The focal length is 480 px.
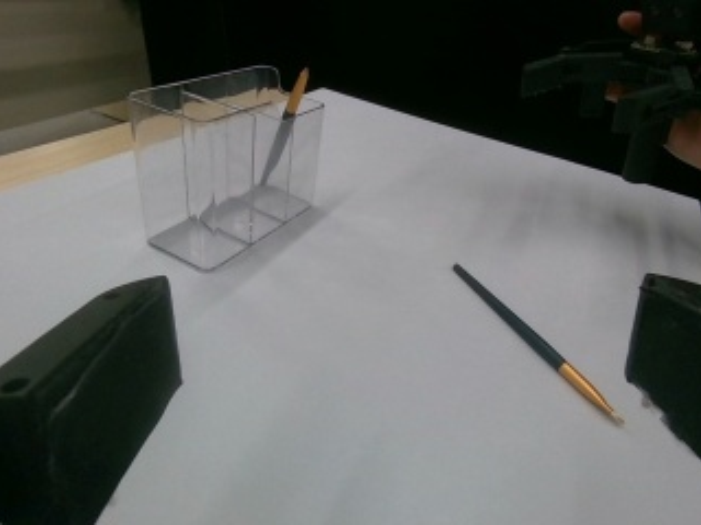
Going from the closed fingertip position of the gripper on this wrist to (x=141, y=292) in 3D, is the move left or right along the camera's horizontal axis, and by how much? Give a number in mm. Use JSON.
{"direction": "left", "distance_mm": 45}

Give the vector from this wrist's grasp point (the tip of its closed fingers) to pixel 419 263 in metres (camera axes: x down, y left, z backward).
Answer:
(-0.007, -0.040, -0.237)

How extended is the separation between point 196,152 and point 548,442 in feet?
0.795

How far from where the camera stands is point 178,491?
19.2cm

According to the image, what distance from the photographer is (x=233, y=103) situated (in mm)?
344

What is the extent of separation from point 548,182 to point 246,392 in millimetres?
410

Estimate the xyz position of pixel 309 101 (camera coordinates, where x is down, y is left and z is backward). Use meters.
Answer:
(-0.120, 0.030, -0.356)

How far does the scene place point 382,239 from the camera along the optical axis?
371 millimetres

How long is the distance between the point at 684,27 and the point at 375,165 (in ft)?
0.887

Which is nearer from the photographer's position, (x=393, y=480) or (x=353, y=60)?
(x=393, y=480)

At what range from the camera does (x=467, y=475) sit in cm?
21.4

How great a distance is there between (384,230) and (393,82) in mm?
747

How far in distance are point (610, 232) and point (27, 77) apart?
162.0 cm

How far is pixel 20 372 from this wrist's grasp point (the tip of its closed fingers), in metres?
0.075

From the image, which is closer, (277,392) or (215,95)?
(277,392)

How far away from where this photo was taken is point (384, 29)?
996 mm

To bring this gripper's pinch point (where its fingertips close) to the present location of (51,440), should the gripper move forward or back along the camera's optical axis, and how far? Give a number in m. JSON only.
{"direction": "back", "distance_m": 0.057}

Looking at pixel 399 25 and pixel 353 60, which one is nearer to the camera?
pixel 399 25

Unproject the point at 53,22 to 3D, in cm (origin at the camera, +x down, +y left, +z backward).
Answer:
(-71.3, 88.2, -141.0)

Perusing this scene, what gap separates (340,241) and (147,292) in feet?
0.931

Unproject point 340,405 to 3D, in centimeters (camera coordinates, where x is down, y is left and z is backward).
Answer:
(7.2, 0.5, -23.7)

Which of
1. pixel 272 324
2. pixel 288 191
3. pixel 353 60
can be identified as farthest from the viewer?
pixel 353 60

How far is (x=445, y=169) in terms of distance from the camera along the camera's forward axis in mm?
500

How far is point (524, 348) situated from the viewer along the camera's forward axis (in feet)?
0.949

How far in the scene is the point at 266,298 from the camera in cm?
29.7

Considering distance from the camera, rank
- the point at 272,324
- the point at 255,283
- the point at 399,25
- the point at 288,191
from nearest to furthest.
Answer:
1. the point at 272,324
2. the point at 255,283
3. the point at 288,191
4. the point at 399,25

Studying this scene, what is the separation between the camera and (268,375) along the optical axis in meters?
0.248
